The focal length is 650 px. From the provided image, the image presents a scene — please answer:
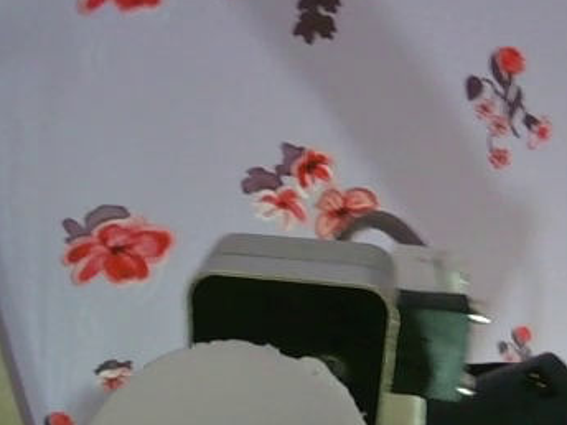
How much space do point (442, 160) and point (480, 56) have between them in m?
0.11

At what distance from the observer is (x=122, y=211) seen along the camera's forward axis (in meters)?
0.68

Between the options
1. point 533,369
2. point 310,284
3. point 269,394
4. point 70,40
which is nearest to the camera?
point 269,394

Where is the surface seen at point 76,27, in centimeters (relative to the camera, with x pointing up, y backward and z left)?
(18.7, -66.0, 21.0)

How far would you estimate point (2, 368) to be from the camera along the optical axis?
2.039 feet

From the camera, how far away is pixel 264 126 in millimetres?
676

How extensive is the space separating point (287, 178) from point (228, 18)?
0.556ft

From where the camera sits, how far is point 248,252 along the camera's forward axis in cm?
14.2

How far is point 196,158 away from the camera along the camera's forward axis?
0.68 m

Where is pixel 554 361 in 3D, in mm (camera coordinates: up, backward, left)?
(-52, -227, -93)

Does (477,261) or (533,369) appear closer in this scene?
(533,369)

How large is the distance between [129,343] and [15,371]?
0.433 ft

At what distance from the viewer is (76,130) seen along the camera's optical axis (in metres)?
0.67

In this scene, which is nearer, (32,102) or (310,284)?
(310,284)

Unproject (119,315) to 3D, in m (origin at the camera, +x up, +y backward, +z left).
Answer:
(-0.111, -0.681, 0.177)

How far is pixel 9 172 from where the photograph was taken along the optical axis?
2.186 feet

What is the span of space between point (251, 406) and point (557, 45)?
0.71 metres

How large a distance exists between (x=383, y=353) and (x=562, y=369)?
116mm

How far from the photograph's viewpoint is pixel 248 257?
0.14m

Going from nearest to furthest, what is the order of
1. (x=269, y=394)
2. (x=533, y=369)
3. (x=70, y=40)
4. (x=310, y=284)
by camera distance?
(x=269, y=394) → (x=310, y=284) → (x=533, y=369) → (x=70, y=40)

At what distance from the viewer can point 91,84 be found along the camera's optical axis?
0.67 meters

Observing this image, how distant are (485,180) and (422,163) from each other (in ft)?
0.22

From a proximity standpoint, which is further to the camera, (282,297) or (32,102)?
(32,102)
